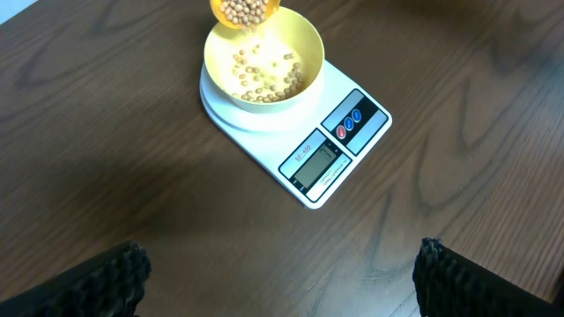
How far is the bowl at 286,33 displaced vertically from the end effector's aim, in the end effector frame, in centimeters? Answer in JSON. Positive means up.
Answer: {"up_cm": 5.7}
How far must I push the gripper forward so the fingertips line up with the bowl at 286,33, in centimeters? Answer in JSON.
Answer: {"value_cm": 27.9}
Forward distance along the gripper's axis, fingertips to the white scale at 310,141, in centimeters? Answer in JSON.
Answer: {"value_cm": 22.7}
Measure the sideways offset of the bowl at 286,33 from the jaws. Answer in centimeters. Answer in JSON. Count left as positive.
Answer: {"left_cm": -0.2}
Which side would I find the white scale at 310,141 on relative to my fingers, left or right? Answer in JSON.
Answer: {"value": "right"}
